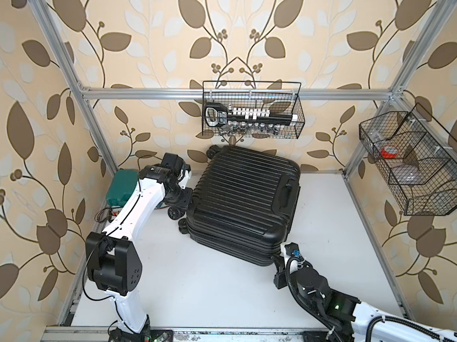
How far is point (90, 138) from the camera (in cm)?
107.6
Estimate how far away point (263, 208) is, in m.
0.826
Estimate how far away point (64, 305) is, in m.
0.883
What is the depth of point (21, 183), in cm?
68.8
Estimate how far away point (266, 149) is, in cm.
116.4
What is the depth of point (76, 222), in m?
0.962
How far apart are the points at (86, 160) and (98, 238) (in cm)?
68.8
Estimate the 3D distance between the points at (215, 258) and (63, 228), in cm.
57.5
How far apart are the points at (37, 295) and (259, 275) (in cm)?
72.3
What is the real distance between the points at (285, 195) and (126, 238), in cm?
60.7
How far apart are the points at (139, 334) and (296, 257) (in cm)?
46.5
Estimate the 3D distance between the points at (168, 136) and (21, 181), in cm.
58.5
